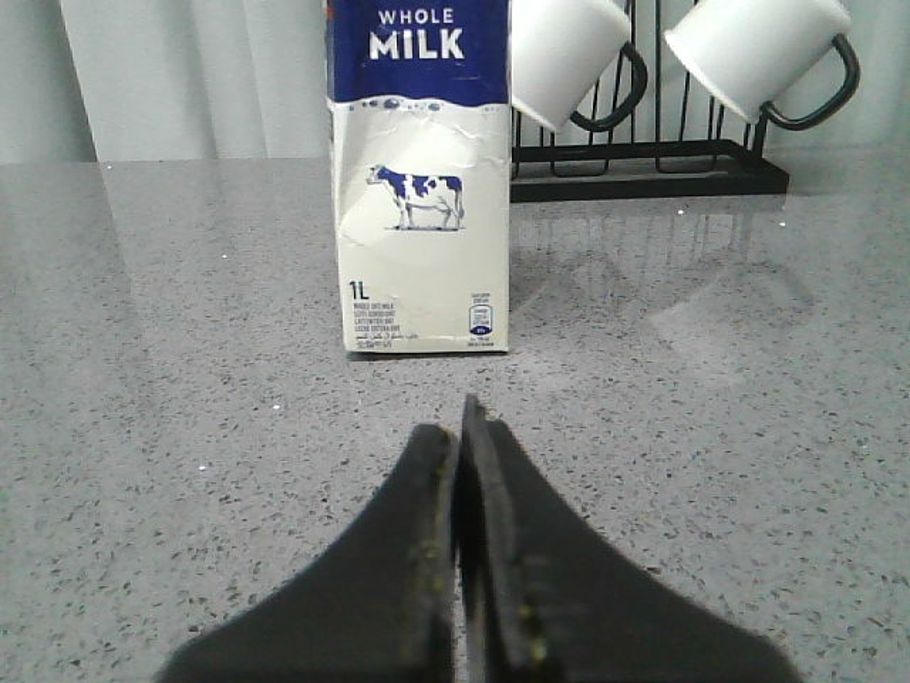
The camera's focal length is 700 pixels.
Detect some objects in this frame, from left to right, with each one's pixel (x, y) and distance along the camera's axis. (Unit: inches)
- milk carton: [420, 111], 10.8 in
- white mug: [559, 49], 18.1 in
- black metal rack: [678, 141], 25.7 in
- white mug: [745, 53], 18.3 in

